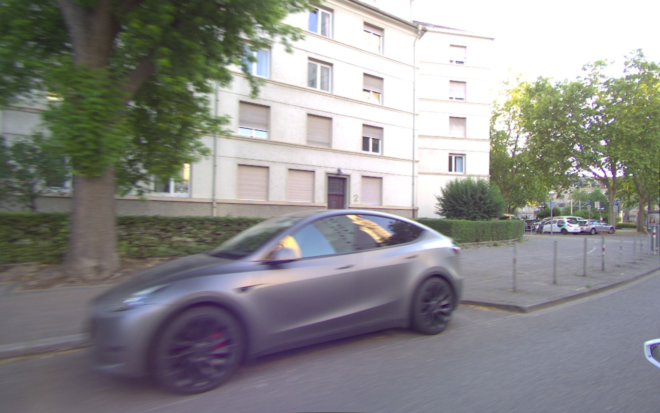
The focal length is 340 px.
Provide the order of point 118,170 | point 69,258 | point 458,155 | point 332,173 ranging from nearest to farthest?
point 69,258 < point 118,170 < point 332,173 < point 458,155

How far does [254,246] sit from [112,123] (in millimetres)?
5099

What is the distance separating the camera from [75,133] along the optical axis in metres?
6.17

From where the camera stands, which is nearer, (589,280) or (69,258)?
(69,258)

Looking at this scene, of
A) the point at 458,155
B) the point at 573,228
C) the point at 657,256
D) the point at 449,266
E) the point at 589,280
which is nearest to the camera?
the point at 449,266

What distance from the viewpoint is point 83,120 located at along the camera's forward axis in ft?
20.4

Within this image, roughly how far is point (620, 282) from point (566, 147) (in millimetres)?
34155

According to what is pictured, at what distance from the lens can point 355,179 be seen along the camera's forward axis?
66.1 ft

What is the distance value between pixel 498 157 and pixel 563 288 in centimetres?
4650

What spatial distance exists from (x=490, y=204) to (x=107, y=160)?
18721 millimetres

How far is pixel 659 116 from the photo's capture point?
31.3 m

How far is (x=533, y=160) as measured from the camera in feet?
117

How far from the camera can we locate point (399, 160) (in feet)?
72.0

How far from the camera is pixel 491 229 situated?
53.3ft

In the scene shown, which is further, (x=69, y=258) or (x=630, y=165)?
(x=630, y=165)

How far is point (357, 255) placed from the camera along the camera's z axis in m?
3.89

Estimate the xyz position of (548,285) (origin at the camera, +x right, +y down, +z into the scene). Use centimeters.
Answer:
(434, 148, 681)

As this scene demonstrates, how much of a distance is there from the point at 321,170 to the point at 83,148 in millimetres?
13299

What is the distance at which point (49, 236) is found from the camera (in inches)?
285

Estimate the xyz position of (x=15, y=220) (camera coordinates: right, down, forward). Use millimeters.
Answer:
(-6544, 233, 6995)

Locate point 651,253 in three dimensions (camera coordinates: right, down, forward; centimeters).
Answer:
(1255, 167, 1332)

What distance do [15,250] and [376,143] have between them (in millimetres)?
18131

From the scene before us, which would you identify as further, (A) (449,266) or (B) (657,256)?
(B) (657,256)
